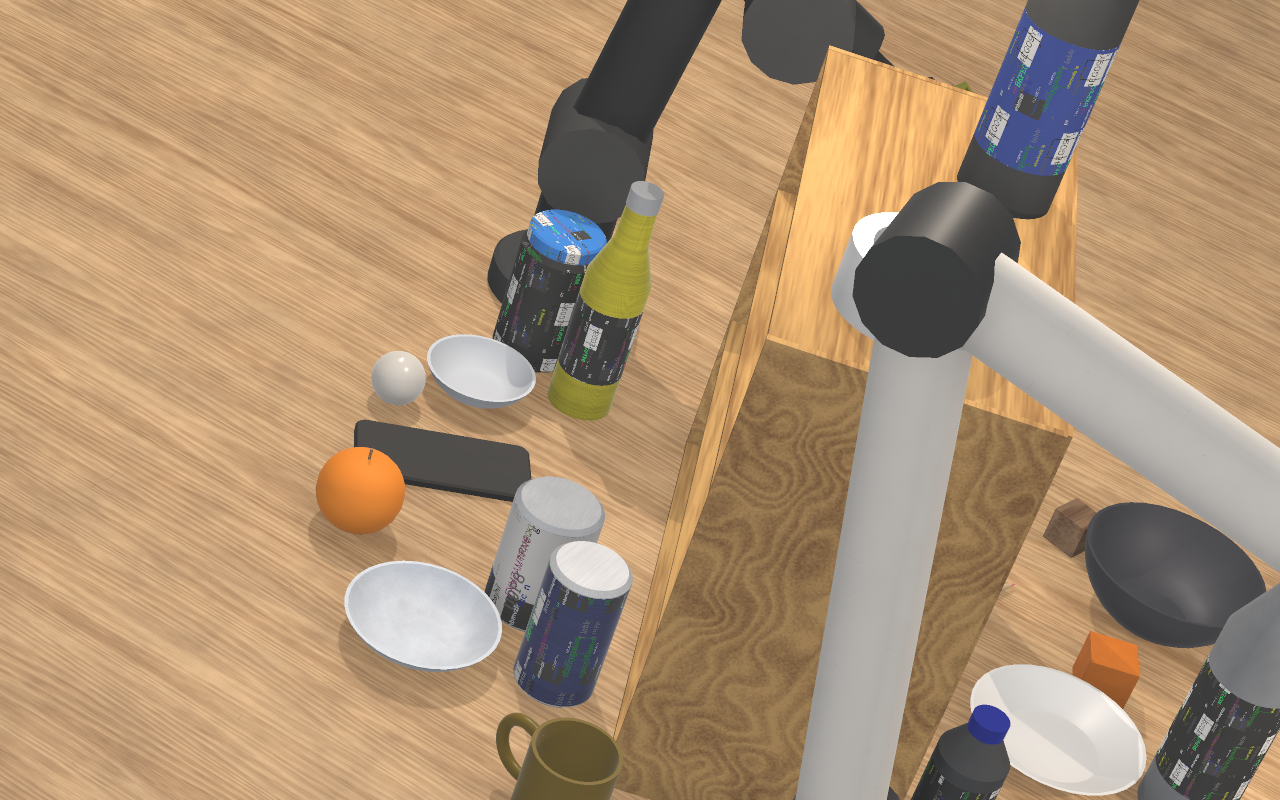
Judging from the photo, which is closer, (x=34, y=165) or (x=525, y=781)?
(x=525, y=781)

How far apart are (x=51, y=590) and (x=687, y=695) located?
493mm

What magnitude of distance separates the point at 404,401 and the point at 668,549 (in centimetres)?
26.9

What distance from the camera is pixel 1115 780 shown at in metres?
2.116

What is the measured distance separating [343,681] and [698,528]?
1.093ft

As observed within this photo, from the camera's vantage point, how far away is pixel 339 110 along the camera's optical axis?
8.781 ft

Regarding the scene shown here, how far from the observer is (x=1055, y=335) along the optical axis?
4.741 ft

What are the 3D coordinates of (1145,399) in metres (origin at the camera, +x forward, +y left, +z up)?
(1.442, -0.282, 0.000)

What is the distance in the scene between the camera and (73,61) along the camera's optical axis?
102.65 inches

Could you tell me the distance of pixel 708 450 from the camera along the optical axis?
2104mm

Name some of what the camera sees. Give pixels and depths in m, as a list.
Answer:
- bowl (422, 616): 2.058 m
- phone (448, 459): 2.228 m

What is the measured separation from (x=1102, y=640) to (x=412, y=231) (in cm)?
78.5

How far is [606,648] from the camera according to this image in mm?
2002

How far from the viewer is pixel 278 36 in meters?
2.768

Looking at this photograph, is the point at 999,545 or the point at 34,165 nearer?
the point at 999,545

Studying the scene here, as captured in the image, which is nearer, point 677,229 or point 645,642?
point 645,642

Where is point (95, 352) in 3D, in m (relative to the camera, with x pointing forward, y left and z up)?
(2.225, 0.470, 0.041)

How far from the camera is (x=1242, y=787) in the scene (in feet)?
6.829
